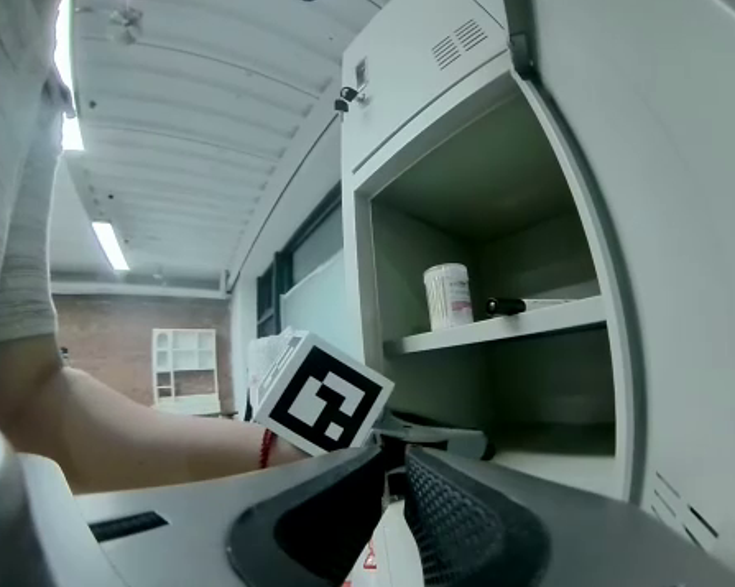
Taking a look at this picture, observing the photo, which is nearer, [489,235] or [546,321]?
[546,321]

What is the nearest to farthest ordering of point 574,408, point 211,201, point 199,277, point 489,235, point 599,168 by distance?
point 599,168, point 574,408, point 489,235, point 211,201, point 199,277

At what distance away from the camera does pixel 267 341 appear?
52.09 inches

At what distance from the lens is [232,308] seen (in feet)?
12.63

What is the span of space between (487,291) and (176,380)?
4.45m

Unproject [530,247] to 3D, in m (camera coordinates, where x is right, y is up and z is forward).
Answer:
(0.368, 0.114, 0.500)

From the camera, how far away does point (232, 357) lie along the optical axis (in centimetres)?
376.8

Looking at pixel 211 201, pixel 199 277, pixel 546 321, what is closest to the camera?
pixel 546 321

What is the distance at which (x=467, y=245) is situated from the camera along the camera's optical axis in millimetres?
582

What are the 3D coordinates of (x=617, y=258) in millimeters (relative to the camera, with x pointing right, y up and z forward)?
(145, 25, 106)

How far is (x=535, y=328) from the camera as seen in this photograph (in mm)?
187

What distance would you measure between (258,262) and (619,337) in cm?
372.1

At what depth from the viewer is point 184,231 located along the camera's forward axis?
2771 millimetres

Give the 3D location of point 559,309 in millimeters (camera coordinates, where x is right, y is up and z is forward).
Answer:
(159, -11, 172)

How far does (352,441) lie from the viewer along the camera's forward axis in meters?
0.14

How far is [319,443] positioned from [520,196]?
1.585 feet

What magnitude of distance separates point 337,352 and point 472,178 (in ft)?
1.13

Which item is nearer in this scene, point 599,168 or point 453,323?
point 599,168

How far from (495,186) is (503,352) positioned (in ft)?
1.24

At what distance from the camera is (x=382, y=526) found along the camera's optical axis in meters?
0.23

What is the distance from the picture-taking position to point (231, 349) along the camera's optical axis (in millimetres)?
3849

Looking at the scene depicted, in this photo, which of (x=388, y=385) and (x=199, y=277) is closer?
(x=388, y=385)

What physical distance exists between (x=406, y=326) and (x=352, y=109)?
38.1 cm
